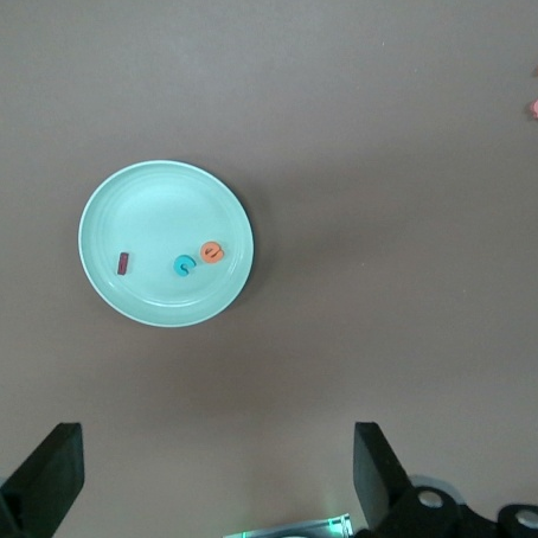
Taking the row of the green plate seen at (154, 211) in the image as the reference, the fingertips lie below it.
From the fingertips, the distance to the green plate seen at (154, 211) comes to 39 centimetres.
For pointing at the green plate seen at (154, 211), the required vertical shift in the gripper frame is up.
